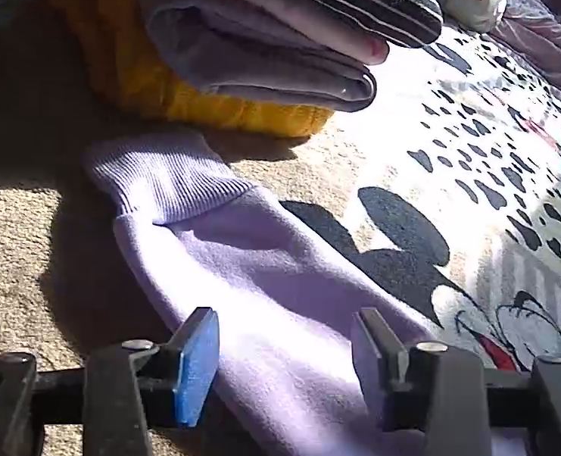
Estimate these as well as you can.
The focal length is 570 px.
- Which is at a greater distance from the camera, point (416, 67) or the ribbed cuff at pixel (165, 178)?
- Point (416, 67), it's more distant.
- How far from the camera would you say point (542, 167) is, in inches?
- Roughly 26.7 inches from the viewpoint.
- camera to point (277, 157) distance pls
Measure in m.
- Estimated at 0.371 metres.
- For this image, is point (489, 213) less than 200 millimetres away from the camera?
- No
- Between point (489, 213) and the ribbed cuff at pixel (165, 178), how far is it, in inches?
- It comes to 12.9 inches.
